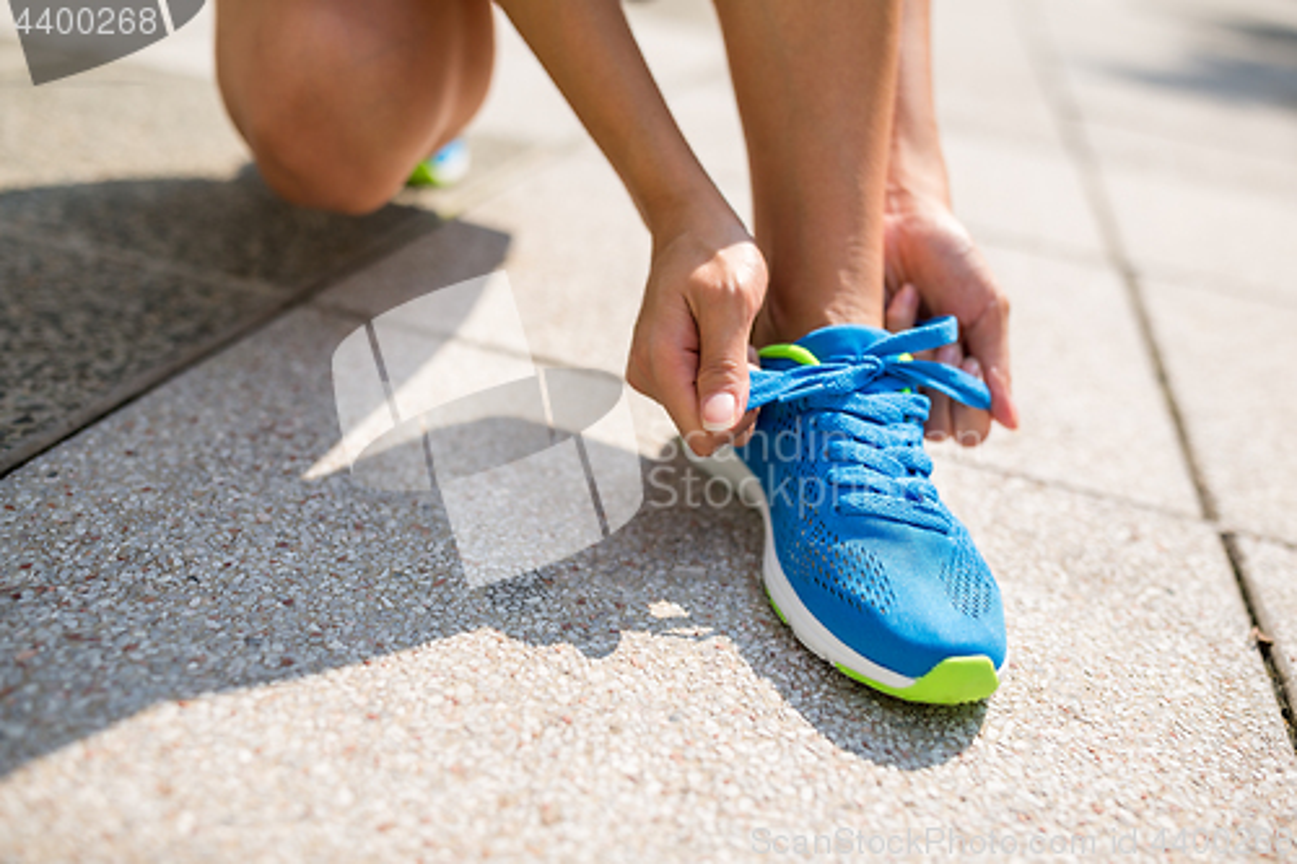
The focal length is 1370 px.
Calculate the distance from the shoe sole at x=831, y=647 to the blue running shoe at x=867, y=515. No need to be exact.
=> 70 mm.
